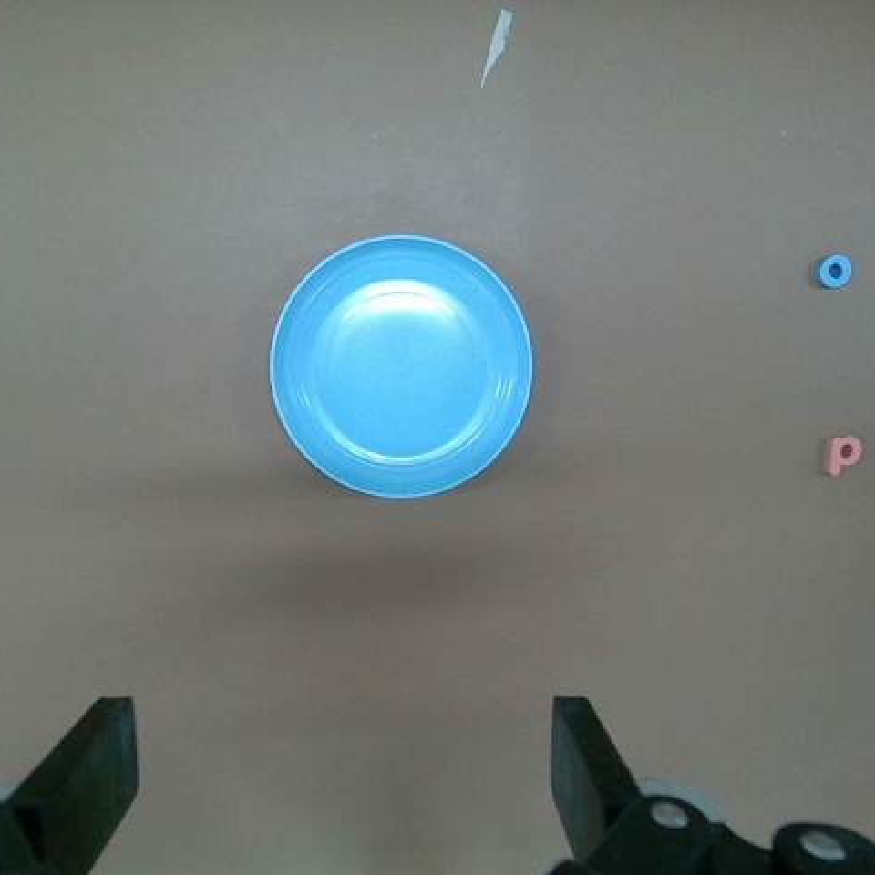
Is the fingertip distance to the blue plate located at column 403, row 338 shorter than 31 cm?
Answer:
no
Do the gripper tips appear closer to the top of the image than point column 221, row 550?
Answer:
no
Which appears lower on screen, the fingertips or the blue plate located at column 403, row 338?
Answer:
the fingertips
